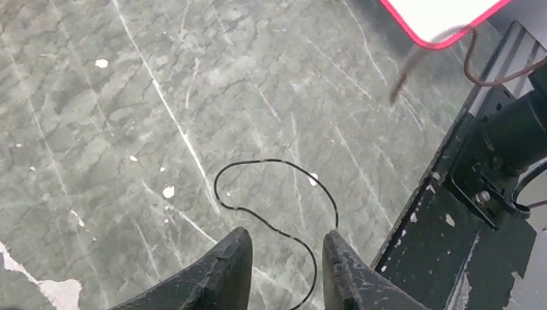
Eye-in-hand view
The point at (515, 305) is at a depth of 0.357 meters.
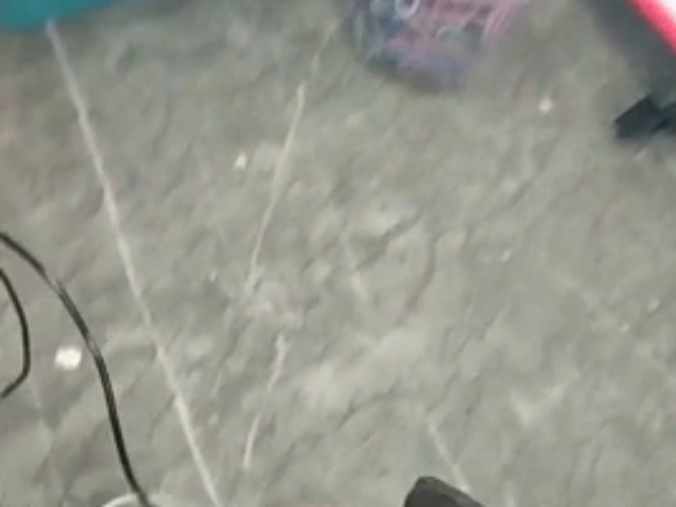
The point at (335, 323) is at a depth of 0.344 meters.
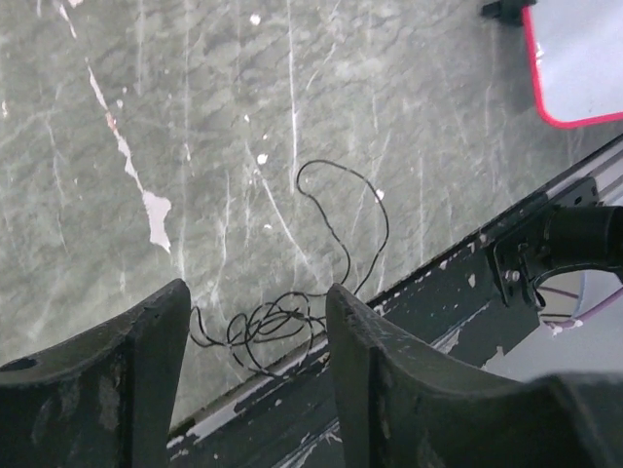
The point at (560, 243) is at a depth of 0.432 meters.
